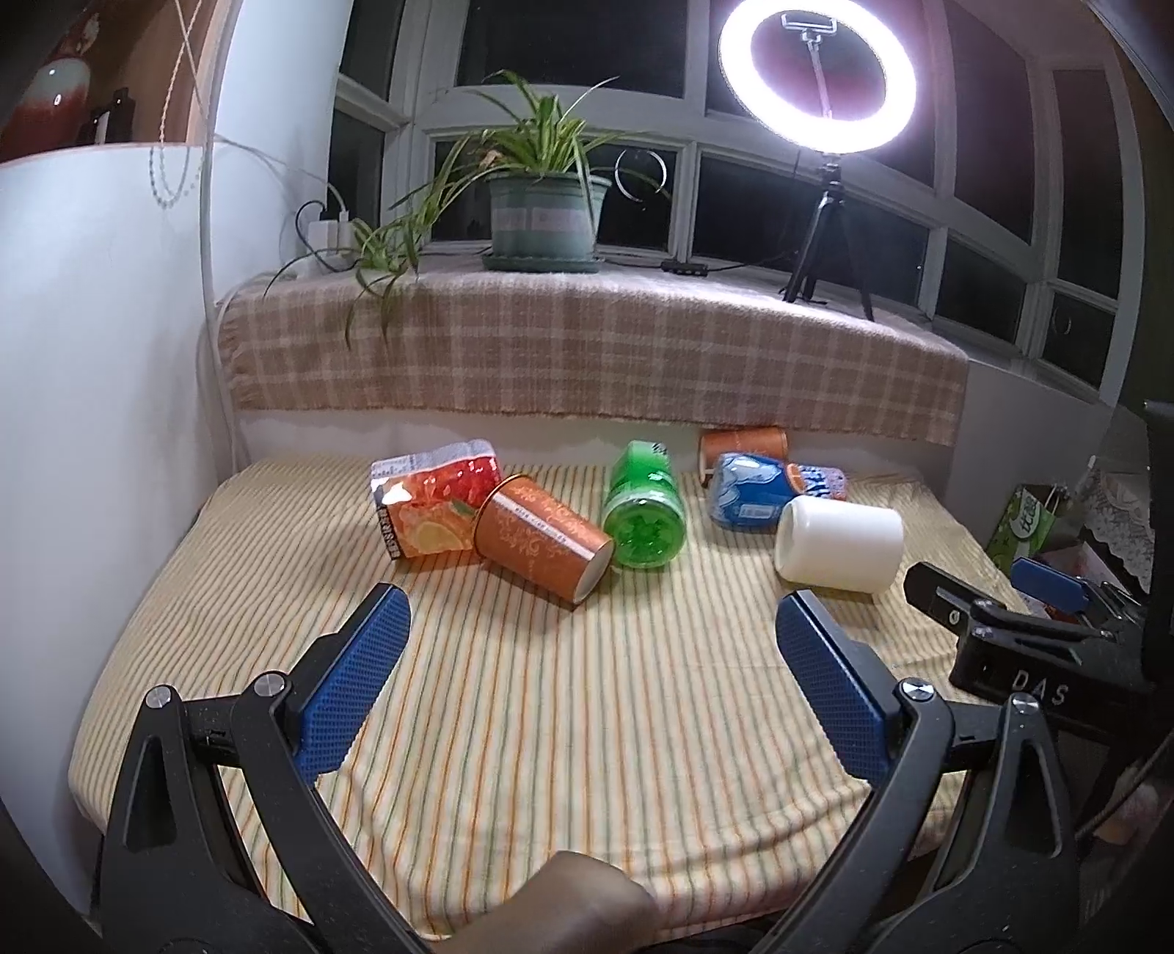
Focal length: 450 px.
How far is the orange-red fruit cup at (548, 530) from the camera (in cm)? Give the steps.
Real size: about 5.6 cm
Opposite edges: (520, 574), (565, 506)
Size in the image = sqrt((565 - 520)^2 + (574 - 506)^2) = 82 px
Depth = focal length * real size / size in the image = 450 * 5.6 / 82 = 30.7 cm
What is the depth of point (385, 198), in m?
0.89
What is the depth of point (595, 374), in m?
0.43
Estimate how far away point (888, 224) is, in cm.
103.9
